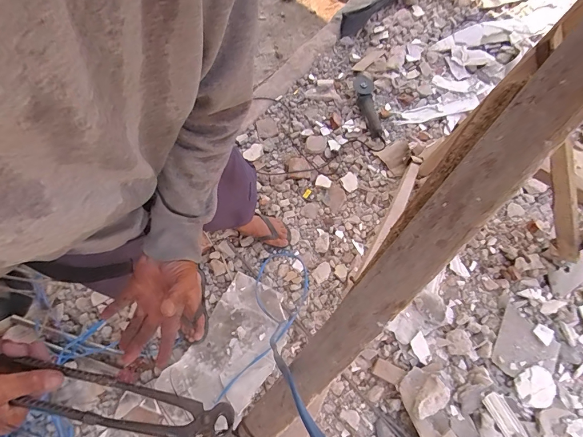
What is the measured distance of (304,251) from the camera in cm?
130.7

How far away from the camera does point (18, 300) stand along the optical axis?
5.118 feet

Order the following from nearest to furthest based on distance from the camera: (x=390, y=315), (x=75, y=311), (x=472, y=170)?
(x=472, y=170) < (x=390, y=315) < (x=75, y=311)

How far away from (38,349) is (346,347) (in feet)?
1.165

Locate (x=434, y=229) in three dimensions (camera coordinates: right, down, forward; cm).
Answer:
(11.3, 0.9, 26.9)

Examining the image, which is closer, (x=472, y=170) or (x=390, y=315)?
(x=472, y=170)

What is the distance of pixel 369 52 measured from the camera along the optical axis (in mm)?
1556

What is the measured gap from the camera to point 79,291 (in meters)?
1.263

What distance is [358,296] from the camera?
316 millimetres

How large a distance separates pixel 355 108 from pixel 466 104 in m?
0.455

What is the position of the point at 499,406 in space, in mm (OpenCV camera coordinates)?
(663, 599, 1083)

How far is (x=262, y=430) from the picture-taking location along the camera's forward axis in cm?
37.3

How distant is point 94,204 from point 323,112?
132.0 cm

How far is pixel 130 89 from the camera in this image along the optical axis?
10.54 inches

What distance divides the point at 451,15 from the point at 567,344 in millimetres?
1417

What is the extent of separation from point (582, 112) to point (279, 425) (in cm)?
37.0

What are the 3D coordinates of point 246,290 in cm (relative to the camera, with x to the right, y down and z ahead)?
(-16.6, 26.4, 124.5)

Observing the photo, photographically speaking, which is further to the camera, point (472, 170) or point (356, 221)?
point (356, 221)

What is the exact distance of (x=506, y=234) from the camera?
129.9cm

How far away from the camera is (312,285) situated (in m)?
1.262

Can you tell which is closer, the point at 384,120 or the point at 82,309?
the point at 82,309

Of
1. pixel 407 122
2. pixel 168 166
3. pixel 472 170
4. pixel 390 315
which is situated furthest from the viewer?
pixel 407 122

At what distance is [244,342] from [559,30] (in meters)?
1.149
